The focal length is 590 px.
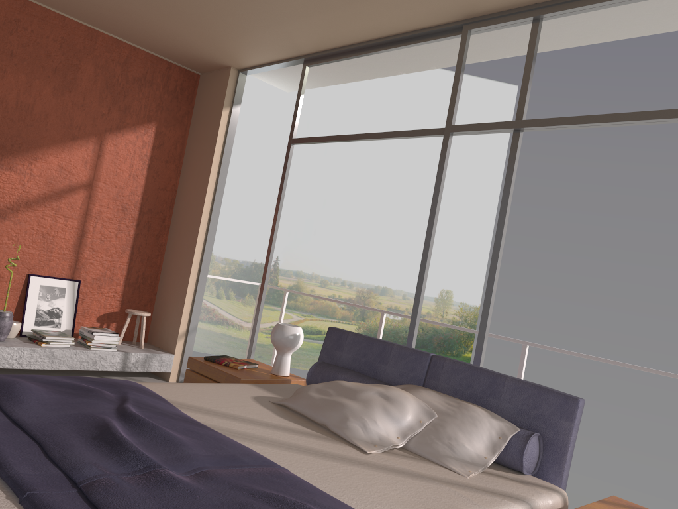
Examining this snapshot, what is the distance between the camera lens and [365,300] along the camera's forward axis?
22.9 meters

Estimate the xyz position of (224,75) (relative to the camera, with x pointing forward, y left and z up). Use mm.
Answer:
(5889, 1145, 1796)

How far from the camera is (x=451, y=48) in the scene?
14.7 ft

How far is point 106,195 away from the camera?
223 inches

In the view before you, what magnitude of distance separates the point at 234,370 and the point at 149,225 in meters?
2.71

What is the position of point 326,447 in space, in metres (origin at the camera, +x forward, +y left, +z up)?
(2.46, 0.05, -0.80)

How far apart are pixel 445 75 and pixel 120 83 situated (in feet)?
64.7

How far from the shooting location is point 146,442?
1.99m

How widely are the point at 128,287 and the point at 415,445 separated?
13.6 ft

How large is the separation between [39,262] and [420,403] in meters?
4.03

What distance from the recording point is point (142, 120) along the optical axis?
5845mm

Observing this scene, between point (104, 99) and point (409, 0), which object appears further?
point (104, 99)

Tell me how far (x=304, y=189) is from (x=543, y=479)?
20615 millimetres

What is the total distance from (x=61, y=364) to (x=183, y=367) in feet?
3.75

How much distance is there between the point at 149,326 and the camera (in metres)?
6.11

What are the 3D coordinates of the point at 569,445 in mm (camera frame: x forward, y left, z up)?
(2623, -1031, -853)

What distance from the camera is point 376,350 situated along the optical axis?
11.5 ft

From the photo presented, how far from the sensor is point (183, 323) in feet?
18.8

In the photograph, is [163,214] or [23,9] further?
[163,214]

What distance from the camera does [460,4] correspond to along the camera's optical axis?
3792mm

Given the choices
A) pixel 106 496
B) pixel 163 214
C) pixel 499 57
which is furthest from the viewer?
pixel 163 214

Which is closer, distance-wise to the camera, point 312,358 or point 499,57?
point 499,57

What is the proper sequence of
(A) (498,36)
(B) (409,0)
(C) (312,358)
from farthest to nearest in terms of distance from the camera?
(C) (312,358), (A) (498,36), (B) (409,0)
